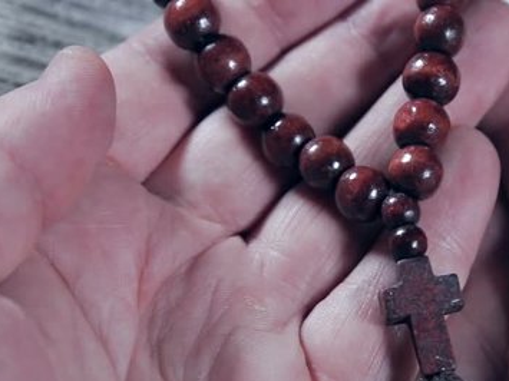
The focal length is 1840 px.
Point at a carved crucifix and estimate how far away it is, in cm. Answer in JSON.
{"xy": [425, 311], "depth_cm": 35.4}
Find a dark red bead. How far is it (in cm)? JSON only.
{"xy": [224, 63], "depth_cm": 38.1}
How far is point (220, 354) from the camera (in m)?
0.35
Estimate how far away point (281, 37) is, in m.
0.40
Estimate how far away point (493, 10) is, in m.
0.39
